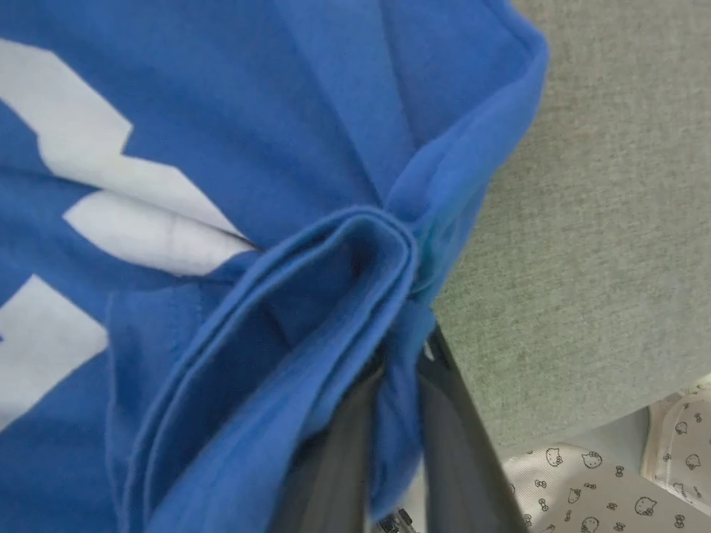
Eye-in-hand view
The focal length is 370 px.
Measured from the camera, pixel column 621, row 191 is 11.7 cm away.
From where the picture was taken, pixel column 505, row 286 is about 11.7 cm away.
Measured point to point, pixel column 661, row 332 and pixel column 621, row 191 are 5.8 cm apart.
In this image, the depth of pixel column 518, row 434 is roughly 12.7 cm.
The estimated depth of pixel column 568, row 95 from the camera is 11.2 cm.
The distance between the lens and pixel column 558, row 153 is 11.3 cm.
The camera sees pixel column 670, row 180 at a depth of 12.0 cm.
